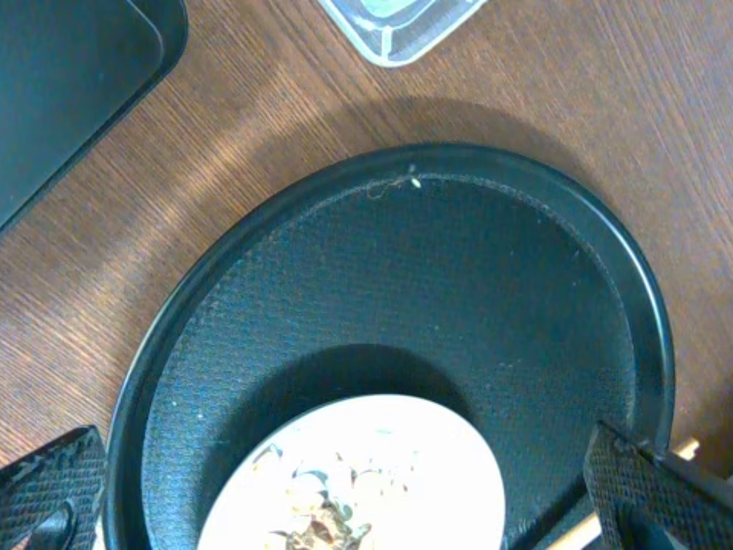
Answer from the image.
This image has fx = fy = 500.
Prompt: How long is a straight line from the fingertips to the shallow black rectangular tray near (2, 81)?
Response: 8.6in

